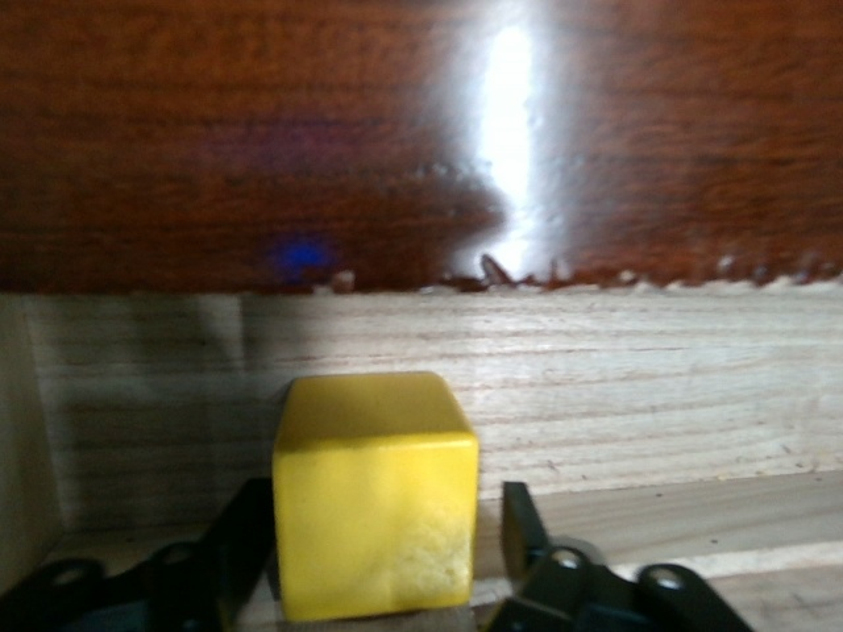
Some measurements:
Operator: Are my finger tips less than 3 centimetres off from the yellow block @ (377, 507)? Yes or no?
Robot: No
